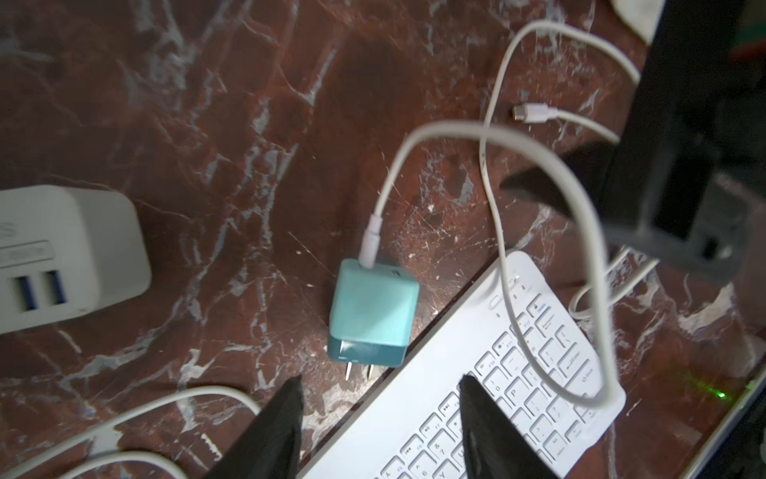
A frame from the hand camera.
Is the gap between the fingertips and the loose plug at x=534, y=113 smaller than 30 centimetres? True or false?

True.

how far in front of the tool tip is the teal charger at x=373, y=311, along the approach

Around 4.1 centimetres.

